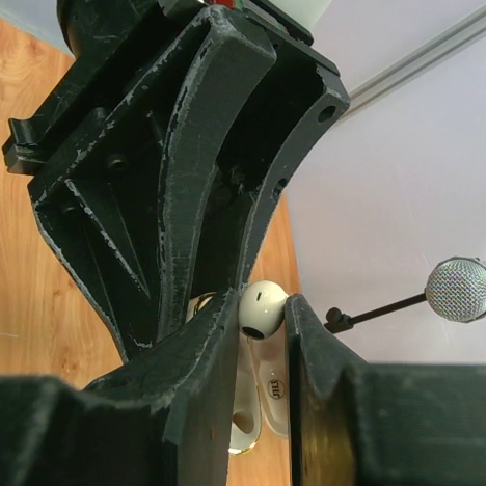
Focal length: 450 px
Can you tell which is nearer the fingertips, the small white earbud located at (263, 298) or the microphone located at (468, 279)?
The small white earbud.
